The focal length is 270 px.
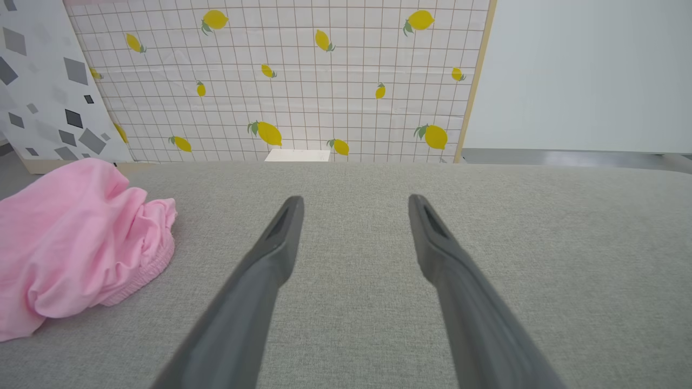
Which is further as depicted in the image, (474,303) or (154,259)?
(154,259)

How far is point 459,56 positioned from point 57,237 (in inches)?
35.06

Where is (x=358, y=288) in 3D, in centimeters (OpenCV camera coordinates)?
(1.2, 9.1, 22.7)

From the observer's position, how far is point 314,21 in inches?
28.45

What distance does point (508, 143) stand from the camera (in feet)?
3.434

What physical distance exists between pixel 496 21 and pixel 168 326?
106.7 cm

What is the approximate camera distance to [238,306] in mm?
61

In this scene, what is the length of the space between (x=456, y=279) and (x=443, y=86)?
33.38 inches

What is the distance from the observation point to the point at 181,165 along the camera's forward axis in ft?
1.452

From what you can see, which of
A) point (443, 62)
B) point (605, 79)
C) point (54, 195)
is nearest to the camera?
point (54, 195)

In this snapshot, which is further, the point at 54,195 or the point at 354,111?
the point at 354,111

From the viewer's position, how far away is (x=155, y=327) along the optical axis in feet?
0.657

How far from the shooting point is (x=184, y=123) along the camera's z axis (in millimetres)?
905

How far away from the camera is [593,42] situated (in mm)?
830

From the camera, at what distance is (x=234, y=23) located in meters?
0.732

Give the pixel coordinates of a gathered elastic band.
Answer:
(146, 272)

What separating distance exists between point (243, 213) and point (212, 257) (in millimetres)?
68

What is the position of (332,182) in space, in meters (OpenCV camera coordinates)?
(-0.017, -0.001, 0.374)
